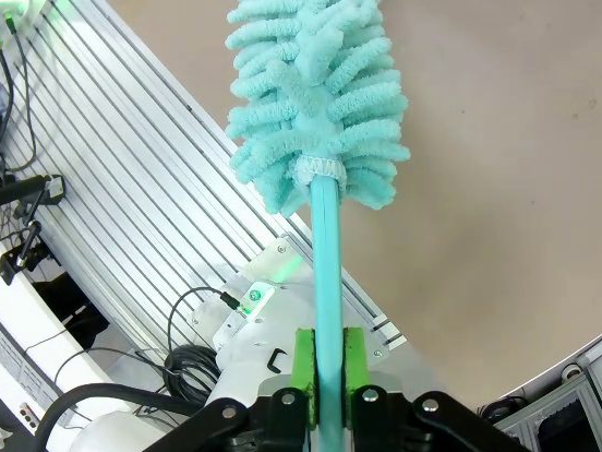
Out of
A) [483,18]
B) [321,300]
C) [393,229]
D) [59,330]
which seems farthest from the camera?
[59,330]

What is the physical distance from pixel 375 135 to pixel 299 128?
1.08 inches

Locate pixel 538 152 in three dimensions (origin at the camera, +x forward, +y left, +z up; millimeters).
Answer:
(289, -198, 63)

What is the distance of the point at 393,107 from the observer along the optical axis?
0.466 ft

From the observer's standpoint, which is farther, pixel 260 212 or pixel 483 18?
pixel 260 212

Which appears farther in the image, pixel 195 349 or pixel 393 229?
pixel 195 349

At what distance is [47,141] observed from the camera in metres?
0.631

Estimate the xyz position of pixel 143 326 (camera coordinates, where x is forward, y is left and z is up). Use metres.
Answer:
(0.706, 0.302, -0.192)

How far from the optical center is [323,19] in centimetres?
13.7

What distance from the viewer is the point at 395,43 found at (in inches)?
11.84

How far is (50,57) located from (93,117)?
0.513ft

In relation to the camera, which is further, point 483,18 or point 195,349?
point 195,349

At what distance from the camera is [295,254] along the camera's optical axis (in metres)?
0.547

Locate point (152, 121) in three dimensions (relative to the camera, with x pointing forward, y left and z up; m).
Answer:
(0.559, 0.223, 0.158)

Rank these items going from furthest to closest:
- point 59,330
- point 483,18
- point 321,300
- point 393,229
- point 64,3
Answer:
point 59,330
point 64,3
point 393,229
point 483,18
point 321,300

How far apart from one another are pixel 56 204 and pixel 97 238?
11.0 cm

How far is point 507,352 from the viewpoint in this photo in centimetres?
35.6

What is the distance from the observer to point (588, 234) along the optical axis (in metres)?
0.292

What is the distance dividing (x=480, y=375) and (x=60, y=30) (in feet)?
2.622

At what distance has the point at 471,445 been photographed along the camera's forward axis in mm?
81

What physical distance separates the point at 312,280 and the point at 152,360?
42.0cm

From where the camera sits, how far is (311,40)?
0.443ft

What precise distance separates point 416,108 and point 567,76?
0.137m
